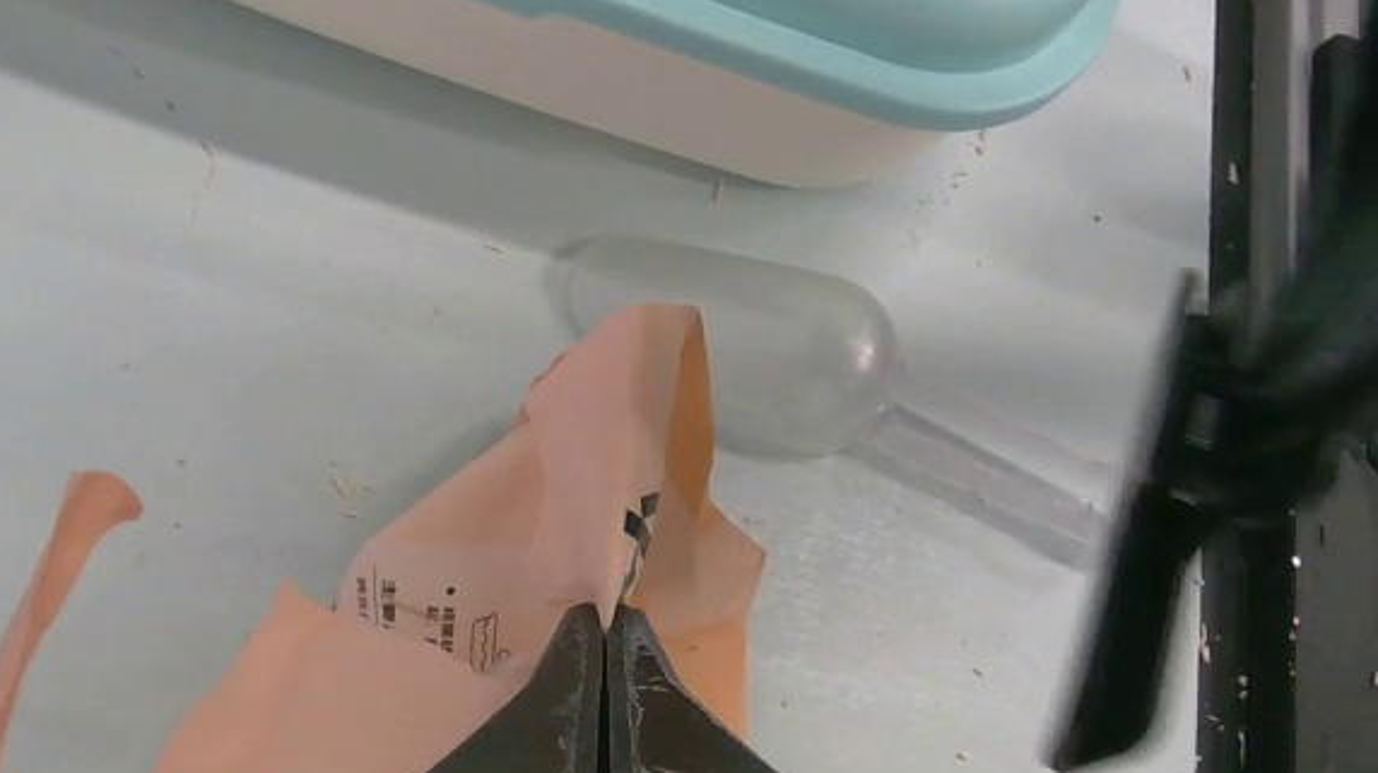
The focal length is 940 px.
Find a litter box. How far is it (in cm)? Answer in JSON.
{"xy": [769, 51], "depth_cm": 25.8}
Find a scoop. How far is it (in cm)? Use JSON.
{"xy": [813, 384], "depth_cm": 31.6}
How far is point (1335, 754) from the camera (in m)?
0.359
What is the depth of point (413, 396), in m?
0.309
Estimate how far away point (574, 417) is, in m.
0.176
